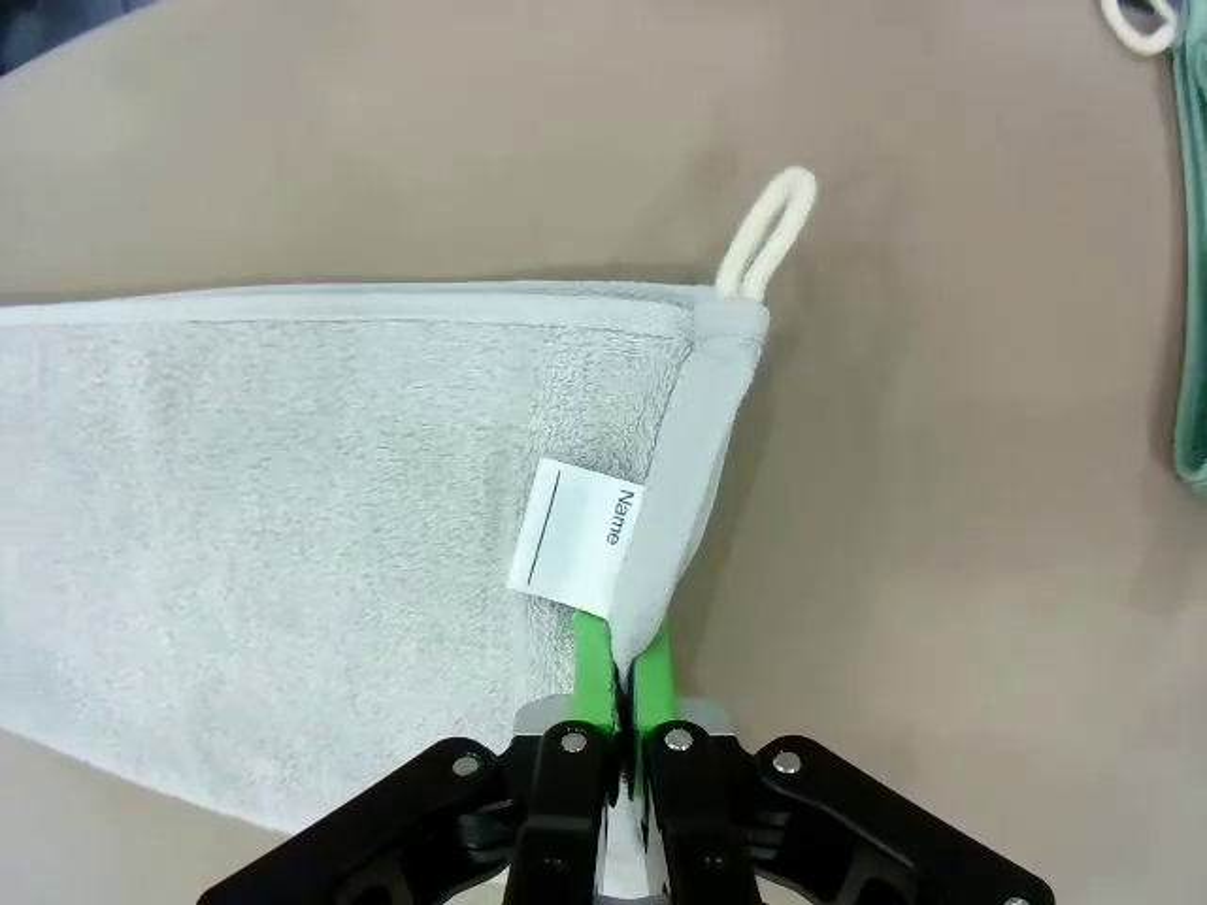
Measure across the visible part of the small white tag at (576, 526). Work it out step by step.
True size ≈ 2.9 cm
Edge pixels: (555, 600), (593, 472)
Size in pixels = √((593 - 555)² + (600 - 472)²) = 134 px
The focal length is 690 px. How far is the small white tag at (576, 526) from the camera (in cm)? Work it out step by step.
Distance = focal length · true size / size in pixels = 690 · 2.9 / 134 = 14.9 cm
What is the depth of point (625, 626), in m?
0.13
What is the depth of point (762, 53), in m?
0.15
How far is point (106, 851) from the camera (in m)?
0.23
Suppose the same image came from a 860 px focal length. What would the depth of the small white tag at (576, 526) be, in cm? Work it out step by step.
Distance = focal length · true size / size in pixels = 860 · 2.9 / 134 = 18.6 cm
